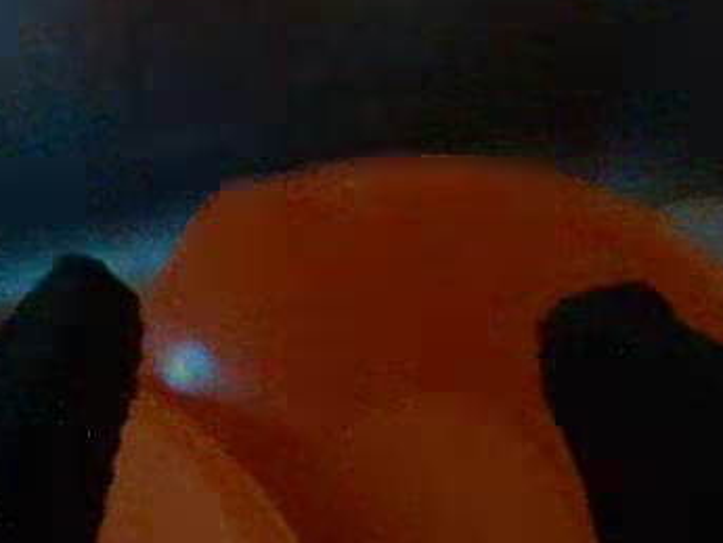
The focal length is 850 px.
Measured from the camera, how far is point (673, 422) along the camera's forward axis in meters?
0.080

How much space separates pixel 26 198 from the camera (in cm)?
27.7

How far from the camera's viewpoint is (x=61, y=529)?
0.074m

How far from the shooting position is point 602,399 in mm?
91

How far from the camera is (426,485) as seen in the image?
22.6cm

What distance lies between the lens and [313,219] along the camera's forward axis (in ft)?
0.722

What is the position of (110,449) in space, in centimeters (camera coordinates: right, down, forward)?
(-2.8, 2.0, 9.2)

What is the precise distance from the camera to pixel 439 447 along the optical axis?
0.230 metres

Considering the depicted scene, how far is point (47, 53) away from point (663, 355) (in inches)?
8.68

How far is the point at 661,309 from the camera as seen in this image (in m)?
0.094

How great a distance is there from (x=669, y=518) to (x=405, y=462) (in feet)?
0.507

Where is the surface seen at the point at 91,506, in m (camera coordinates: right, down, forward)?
(-0.028, 0.024, 0.084)

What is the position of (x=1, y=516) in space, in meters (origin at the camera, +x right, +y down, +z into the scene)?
(-0.028, 0.019, 0.063)

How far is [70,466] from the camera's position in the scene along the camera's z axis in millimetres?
78
